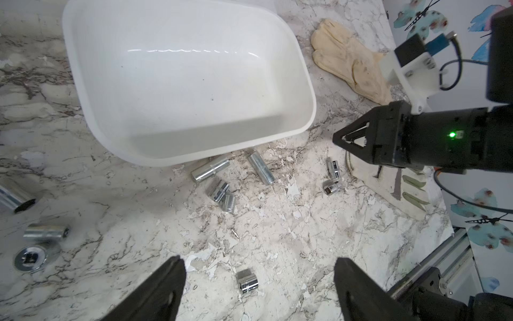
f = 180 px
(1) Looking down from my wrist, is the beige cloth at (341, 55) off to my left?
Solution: no
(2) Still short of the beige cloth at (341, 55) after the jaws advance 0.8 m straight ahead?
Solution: no
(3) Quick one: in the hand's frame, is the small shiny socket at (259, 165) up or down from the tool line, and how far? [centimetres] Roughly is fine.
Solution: The TCP, moving up or down in the gripper's frame to center on the small shiny socket at (259, 165), needs to go 3 cm down.
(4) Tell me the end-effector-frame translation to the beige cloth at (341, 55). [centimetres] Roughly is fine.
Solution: The fingertips will meet the beige cloth at (341, 55) after a gripper-frame move of 18 cm right, 11 cm up and 38 cm forward.
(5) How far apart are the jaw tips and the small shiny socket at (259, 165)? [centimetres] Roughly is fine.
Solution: The small shiny socket at (259, 165) is 16 cm away.
